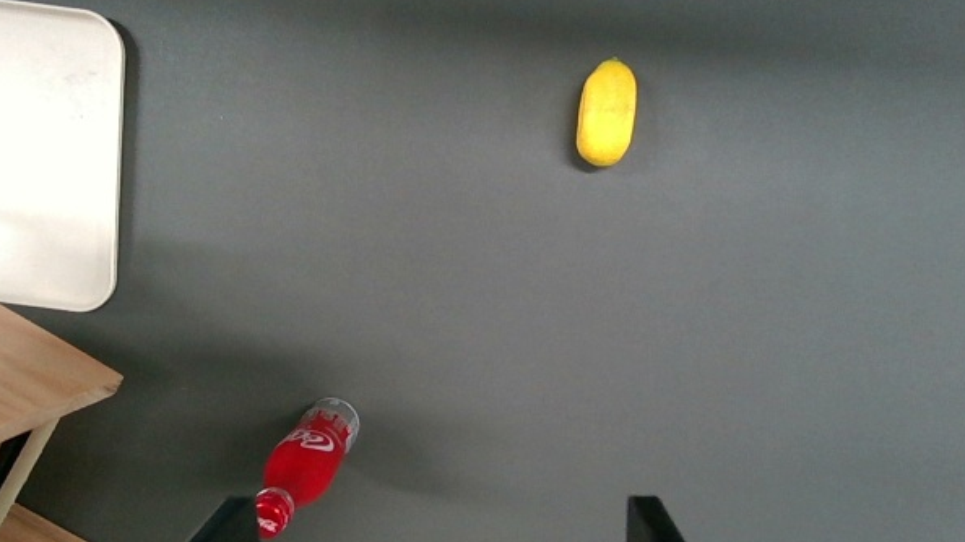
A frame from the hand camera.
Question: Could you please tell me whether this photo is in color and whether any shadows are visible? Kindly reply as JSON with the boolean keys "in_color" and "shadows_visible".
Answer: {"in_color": true, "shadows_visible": true}

Question: Check whether the red bottle seen at (x=309, y=464) sits less than 18 cm away from the jaw tips. True or false?
Answer: false

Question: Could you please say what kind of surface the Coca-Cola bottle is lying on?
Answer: On a plain gray surface

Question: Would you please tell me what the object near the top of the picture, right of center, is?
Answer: A yellow, oblong fruit-like object

